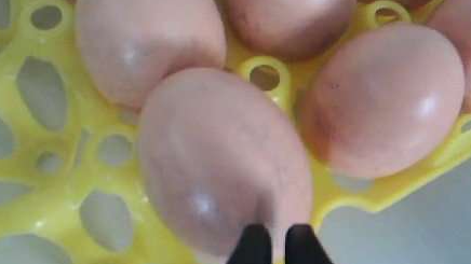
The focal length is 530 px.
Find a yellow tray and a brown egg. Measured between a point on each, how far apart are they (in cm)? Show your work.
Yellow tray: at (52, 211), depth: about 15.4 cm
Brown egg: at (382, 101), depth: about 14.4 cm
Offset in the image plane: about 9.8 cm
Depth offset = 15.4 - 14.4 = 1.0 cm
Total distance = sqrt(offset in the image plane^2 + depth offset^2) = sqrt(9.8^2 + 1.0^2) = 9.9 cm
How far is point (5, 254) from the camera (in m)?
0.172
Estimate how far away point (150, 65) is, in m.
0.140
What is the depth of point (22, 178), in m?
0.175
